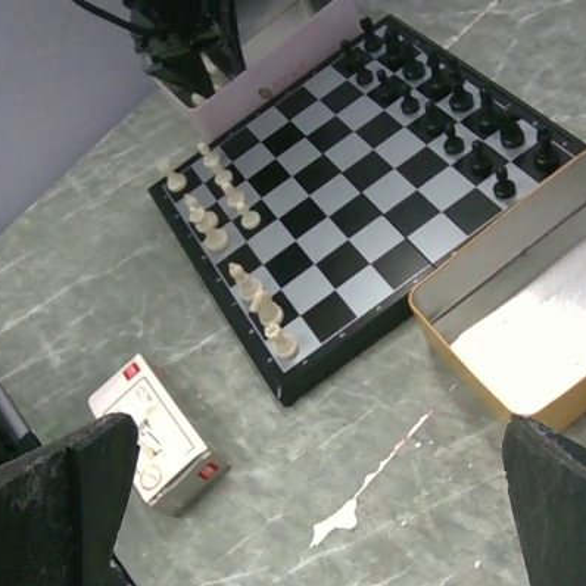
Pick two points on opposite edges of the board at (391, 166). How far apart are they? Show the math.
Real size ~ 26.9 cm
Edge pixels: (215, 300), (497, 87)
Size in pixels = sqrt((497 - 215)**2 + (300 - 87)**2) = 353 px
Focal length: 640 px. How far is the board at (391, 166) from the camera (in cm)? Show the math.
Distance from the camera = focal length * real size / size in pixels = 640 * 26.9 / 353 = 48.8 cm
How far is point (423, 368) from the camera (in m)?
0.429
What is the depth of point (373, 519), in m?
0.392
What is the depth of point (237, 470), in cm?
43.9
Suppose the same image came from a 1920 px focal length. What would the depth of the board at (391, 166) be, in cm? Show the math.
Distance from the camera = focal length * real size / size in pixels = 1920 * 26.9 / 353 = 146.3 cm
